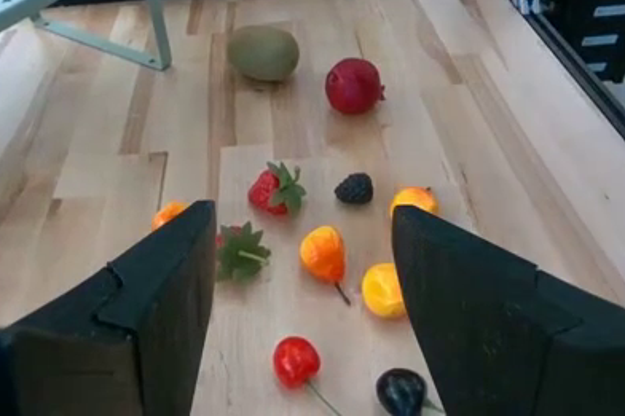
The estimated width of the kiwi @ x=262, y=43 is 2.6 in.
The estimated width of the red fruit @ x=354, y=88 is 1.8 in.
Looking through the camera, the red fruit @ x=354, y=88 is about 16.7 in away.
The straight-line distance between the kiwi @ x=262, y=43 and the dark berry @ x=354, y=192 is 6.8 in.
